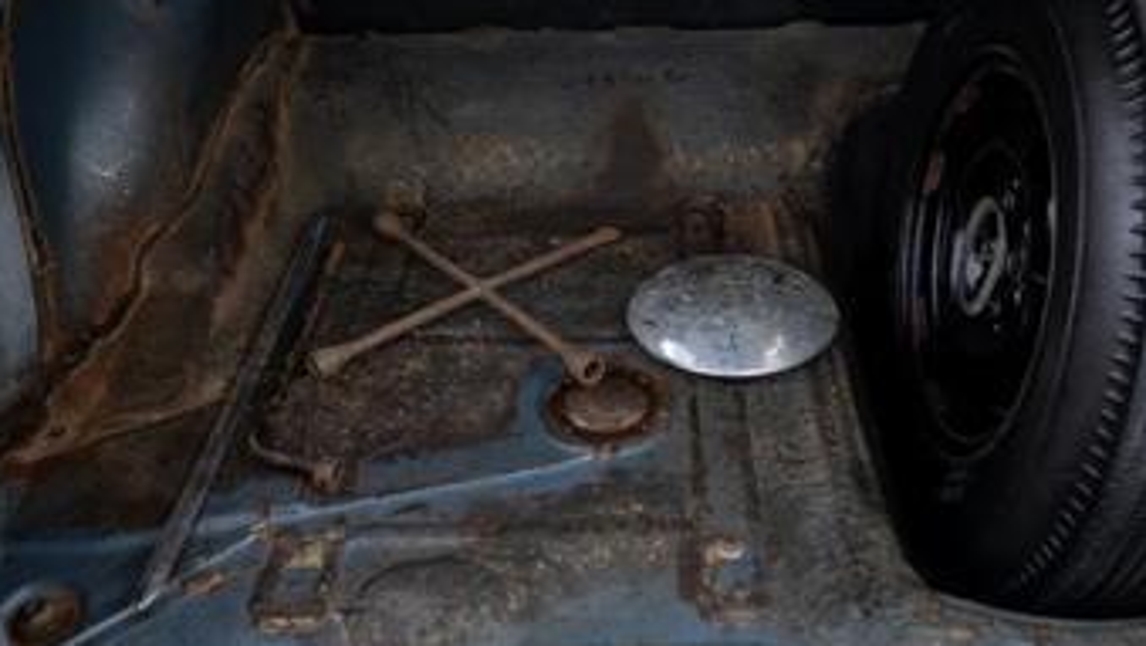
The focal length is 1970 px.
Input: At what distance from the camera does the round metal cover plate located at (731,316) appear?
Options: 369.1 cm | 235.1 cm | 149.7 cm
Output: 235.1 cm
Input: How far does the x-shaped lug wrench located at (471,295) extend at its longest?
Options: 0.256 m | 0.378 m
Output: 0.378 m
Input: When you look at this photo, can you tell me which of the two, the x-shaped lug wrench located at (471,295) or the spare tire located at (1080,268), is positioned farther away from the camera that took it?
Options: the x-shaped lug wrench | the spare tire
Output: the x-shaped lug wrench
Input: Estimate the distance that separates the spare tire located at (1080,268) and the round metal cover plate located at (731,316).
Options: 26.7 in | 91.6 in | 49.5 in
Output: 26.7 in
